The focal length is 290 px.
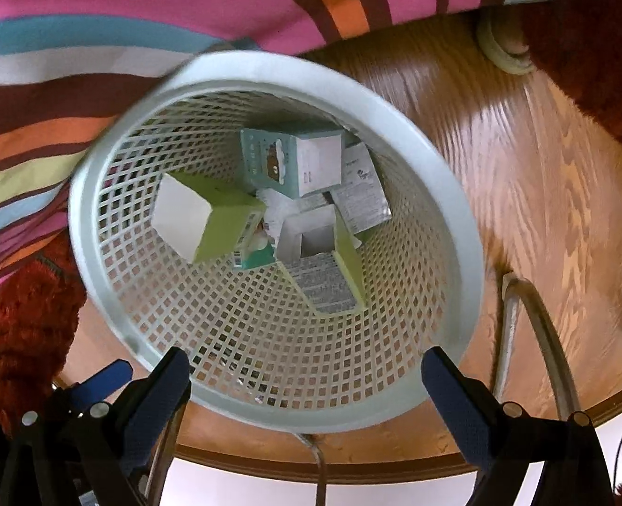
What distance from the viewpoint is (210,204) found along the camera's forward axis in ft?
0.604

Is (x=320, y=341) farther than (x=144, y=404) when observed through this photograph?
Yes

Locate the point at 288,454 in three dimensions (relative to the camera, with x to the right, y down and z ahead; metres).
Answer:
(-0.075, 0.696, 0.817)

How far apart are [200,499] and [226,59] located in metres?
1.337

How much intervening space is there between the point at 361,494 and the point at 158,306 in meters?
0.884

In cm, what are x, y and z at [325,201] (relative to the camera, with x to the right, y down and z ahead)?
(1.5, -5.1, 28.5)

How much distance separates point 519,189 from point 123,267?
1.523 feet

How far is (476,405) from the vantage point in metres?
0.068

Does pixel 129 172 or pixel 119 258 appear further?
pixel 119 258

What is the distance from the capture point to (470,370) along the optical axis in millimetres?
505

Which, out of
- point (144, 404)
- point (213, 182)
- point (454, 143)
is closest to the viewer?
point (144, 404)

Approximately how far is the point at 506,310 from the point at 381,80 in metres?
0.405

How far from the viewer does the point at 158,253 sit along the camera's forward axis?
0.220 metres

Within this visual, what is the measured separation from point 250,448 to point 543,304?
1017 millimetres

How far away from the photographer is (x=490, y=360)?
0.483m

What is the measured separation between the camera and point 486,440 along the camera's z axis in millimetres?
57

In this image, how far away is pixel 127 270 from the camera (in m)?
0.191

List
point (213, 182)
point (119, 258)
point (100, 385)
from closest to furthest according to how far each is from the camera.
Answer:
point (100, 385) → point (119, 258) → point (213, 182)

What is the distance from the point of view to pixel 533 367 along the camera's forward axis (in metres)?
0.475

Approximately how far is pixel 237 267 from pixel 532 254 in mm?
434

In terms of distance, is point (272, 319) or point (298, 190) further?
point (272, 319)

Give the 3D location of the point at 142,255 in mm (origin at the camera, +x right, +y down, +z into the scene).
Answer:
(-138, 1, 206)

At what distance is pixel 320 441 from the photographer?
2.446ft
